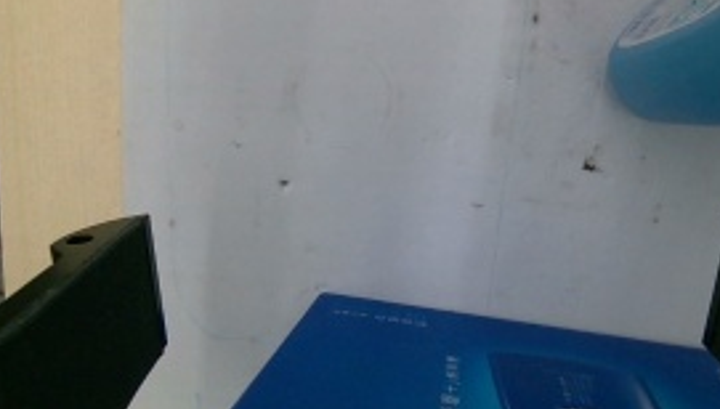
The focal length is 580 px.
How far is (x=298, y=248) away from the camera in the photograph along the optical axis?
31.1 centimetres

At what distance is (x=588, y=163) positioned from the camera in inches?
11.02

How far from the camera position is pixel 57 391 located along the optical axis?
0.071 metres

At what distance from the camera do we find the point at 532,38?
0.274 meters

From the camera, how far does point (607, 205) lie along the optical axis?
282 mm

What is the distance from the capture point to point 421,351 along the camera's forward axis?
0.248 meters

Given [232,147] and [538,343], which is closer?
[538,343]

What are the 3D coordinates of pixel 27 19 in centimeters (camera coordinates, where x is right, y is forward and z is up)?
(-18.7, 33.4, 10.4)

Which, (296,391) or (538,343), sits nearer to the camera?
(296,391)

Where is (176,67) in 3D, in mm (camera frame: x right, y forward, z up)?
(-95, 305, 71)

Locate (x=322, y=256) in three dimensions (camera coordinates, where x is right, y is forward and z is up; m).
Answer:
(-0.020, 0.310, -0.028)

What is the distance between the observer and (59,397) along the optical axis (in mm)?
72

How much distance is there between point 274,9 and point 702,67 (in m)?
0.197

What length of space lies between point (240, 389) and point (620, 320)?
8.38 inches

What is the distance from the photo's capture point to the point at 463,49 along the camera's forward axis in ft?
0.919

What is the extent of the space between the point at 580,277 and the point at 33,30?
0.330 meters

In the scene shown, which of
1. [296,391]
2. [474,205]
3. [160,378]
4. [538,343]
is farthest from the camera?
[160,378]

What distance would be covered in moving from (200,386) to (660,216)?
26.7cm

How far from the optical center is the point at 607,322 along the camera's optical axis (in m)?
0.292

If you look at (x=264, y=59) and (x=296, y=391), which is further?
(x=264, y=59)

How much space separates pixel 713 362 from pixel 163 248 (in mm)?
290

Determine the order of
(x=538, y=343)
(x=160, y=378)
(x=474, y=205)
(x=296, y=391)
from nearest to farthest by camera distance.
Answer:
1. (x=296, y=391)
2. (x=538, y=343)
3. (x=474, y=205)
4. (x=160, y=378)

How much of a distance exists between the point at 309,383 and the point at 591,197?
166mm
